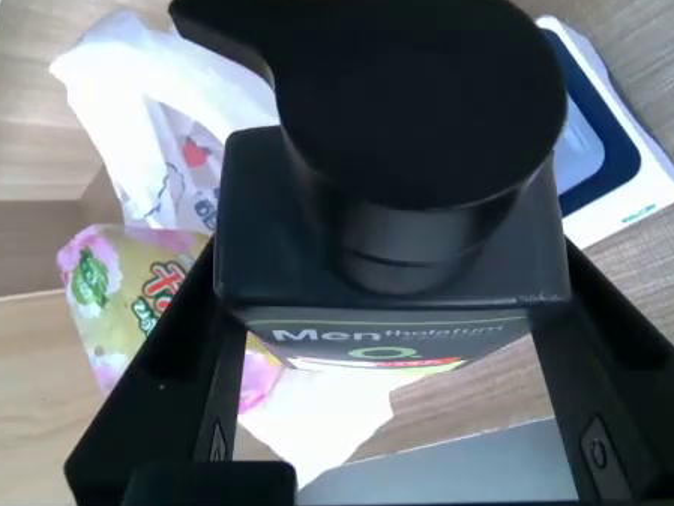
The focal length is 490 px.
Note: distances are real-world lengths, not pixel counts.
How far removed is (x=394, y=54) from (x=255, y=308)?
1.95 inches

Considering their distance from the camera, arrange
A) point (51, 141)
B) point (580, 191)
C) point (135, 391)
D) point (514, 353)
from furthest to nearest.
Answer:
1. point (51, 141)
2. point (514, 353)
3. point (580, 191)
4. point (135, 391)

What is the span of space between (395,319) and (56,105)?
0.535 meters

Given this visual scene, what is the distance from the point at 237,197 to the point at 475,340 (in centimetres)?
5.9

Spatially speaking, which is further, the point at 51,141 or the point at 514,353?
the point at 51,141

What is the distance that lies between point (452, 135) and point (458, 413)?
361 mm

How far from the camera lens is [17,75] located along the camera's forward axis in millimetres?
452

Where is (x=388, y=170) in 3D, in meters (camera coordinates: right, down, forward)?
(0.006, -0.010, 0.059)

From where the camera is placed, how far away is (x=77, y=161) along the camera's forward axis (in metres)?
0.594

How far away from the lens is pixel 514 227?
0.088m

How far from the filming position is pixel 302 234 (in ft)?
0.293

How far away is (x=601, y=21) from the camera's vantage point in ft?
0.933

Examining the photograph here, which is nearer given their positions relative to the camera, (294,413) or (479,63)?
(479,63)

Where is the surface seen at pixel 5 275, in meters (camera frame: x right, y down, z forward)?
(-0.449, 0.031, 0.659)

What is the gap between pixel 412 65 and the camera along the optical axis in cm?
6.3

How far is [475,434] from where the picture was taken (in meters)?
0.374

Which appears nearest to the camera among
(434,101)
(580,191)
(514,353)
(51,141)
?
(434,101)

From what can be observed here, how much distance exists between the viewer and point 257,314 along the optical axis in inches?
3.63

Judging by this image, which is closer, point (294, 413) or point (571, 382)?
point (571, 382)

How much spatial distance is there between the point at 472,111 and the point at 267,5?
3.3cm

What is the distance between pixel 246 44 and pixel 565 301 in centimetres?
6.7

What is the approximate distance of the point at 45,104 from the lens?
49.5cm

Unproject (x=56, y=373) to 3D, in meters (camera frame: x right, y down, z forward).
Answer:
(-0.382, 0.164, 0.664)
